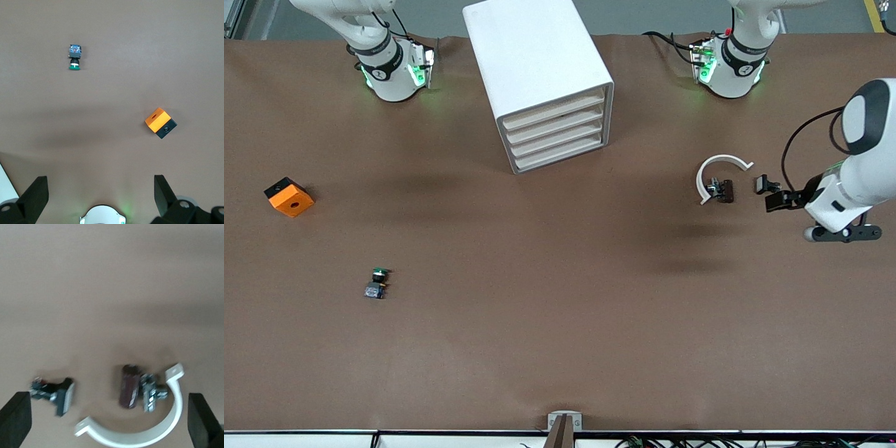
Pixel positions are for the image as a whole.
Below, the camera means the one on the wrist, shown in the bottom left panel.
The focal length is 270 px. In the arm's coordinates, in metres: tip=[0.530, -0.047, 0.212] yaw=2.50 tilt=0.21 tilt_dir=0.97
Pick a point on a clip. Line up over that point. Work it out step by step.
Clip: pixel (127, 385)
Where the gripper would land: (117, 305)
Error right in the picture ≈ 0.013 m
Error up in the picture ≈ -0.116 m
Picture right, in the arm's axes = (cos(yaw), sin(yaw)) = (cos(2.50), sin(2.50)) = (-0.801, 0.598)
Picture up, in the arm's axes = (-sin(yaw), cos(yaw)) = (-0.598, -0.801)
Move = error right * picture right + error up * picture up = 0.013 * (-0.801, 0.598) + (-0.116) * (-0.598, -0.801) = (0.059, 0.101) m
Target = tip + move = (0.530, -0.047) + (0.059, 0.101) = (0.589, 0.054) m
Length of the move = sqrt(0.059^2 + 0.101^2) = 0.117 m
Lined up already (within 0.02 m)? 0.117 >= 0.02, so no
